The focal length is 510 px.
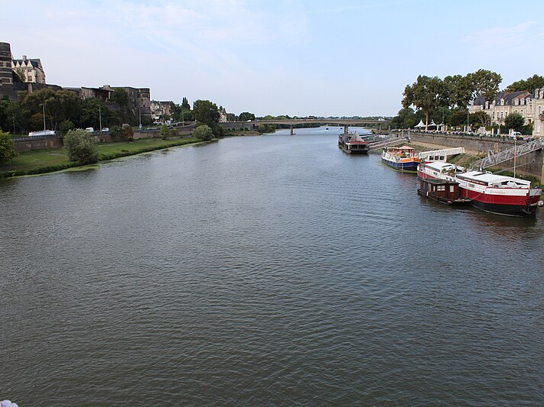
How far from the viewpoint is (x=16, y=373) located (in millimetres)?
14552

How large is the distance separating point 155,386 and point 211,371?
1618 mm

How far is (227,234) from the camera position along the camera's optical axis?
93.9 ft

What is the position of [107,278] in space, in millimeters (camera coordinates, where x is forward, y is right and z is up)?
(21640, -6995, -3190)

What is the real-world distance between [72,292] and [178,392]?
28.5 ft

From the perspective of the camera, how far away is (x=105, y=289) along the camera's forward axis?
802 inches

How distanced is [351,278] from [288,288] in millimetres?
2874

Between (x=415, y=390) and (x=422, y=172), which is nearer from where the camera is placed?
(x=415, y=390)

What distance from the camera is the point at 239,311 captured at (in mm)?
18242

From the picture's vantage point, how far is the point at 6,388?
1386 cm

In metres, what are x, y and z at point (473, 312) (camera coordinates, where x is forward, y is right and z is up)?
(18.08, 7.14, -3.87)

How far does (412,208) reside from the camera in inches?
1422

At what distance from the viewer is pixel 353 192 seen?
43079mm

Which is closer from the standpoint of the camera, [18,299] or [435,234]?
[18,299]

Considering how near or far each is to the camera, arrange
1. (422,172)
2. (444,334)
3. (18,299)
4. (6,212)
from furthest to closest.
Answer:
(422,172)
(6,212)
(18,299)
(444,334)

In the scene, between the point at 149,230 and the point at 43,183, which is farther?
the point at 43,183

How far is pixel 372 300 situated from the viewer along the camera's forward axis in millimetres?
19088

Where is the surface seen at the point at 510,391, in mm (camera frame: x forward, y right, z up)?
(13551, 6322, -4986)

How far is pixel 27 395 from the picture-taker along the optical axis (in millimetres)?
13542

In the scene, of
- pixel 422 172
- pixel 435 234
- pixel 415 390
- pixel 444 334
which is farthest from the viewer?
pixel 422 172

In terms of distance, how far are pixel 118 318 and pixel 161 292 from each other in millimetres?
2429

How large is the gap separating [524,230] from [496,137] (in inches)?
1109

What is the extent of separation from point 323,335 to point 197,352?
13.3 ft
